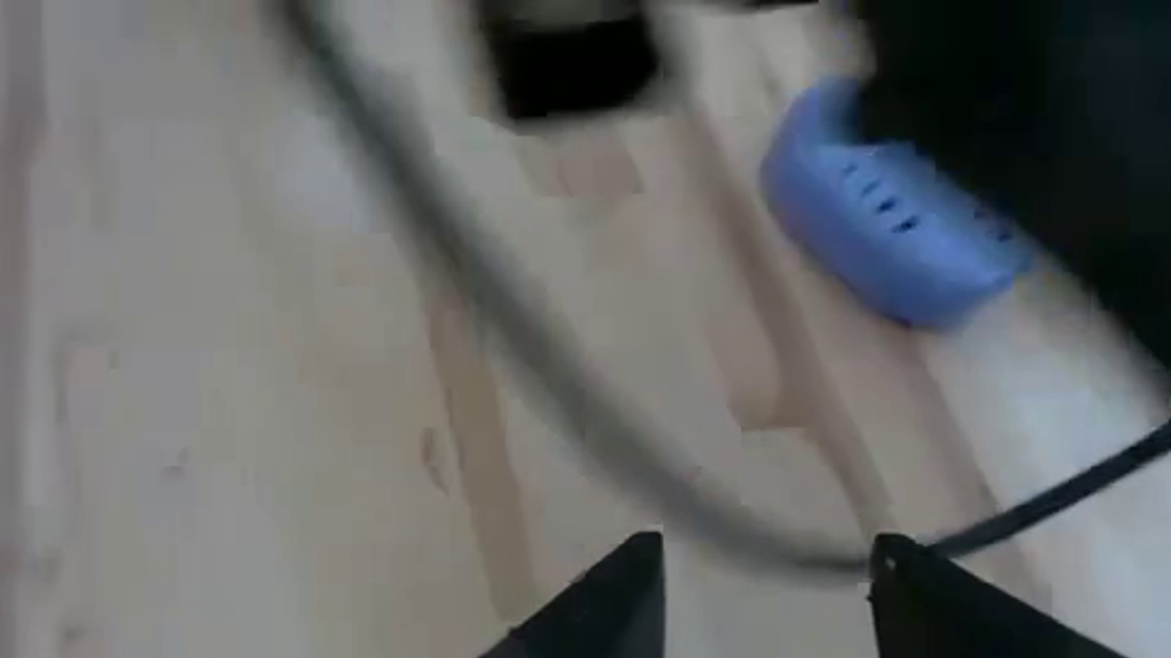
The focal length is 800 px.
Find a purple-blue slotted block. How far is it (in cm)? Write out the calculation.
Pixel: (885, 222)
Edge pixels: (781, 123), (980, 305)
Apparent span = √((980 − 781)² + (305 − 123)²) = 270 px
Real span ≈ 10.2 cm
Depth = focal length × real span / apparent span = 800 × 10.2 / 270 = 30.2 cm
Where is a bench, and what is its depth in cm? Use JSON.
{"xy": [171, 365], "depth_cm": 20.0}
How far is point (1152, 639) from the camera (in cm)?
27.8
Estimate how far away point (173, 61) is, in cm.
24.3
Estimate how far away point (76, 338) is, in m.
0.194
